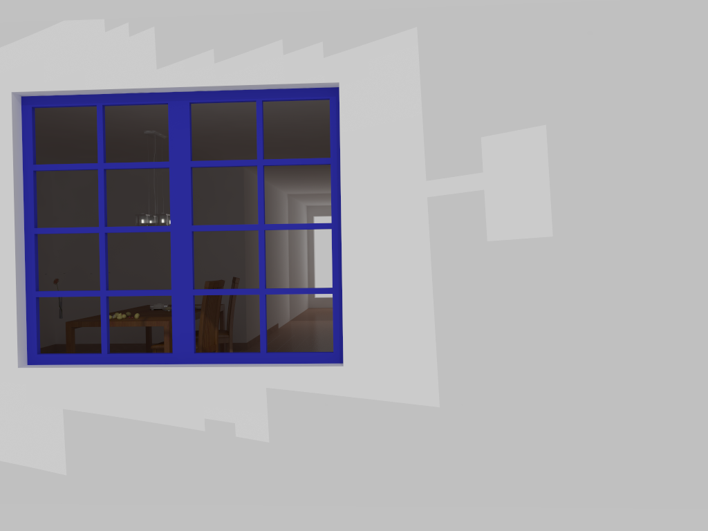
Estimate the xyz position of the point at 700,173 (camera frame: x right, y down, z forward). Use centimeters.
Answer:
(169, -45, 299)

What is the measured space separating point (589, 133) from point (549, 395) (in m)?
1.31

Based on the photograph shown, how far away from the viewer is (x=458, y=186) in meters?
3.06

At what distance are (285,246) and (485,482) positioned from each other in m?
9.04

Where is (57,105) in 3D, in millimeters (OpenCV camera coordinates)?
(-1571, -847, 3244)

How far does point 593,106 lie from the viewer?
302cm

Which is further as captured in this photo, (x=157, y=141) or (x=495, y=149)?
(x=157, y=141)

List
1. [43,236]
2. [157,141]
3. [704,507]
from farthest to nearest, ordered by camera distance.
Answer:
1. [43,236]
2. [157,141]
3. [704,507]

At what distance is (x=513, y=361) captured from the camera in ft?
10.0

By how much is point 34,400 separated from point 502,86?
2882 millimetres

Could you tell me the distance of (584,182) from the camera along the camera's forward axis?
3.02 m

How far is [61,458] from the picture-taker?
10.5 feet

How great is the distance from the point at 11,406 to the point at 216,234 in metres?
5.32

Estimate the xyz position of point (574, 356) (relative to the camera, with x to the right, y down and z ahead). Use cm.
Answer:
(109, 45, 304)

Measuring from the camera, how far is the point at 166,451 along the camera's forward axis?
3159 mm

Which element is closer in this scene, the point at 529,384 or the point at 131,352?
the point at 529,384

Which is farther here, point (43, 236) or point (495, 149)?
point (43, 236)

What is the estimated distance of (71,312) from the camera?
28.0 ft

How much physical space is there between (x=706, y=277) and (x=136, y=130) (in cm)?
495

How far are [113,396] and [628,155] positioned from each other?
113 inches

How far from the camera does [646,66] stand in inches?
118

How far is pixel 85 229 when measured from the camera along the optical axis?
128 inches

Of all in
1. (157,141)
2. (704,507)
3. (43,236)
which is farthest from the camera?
(43,236)
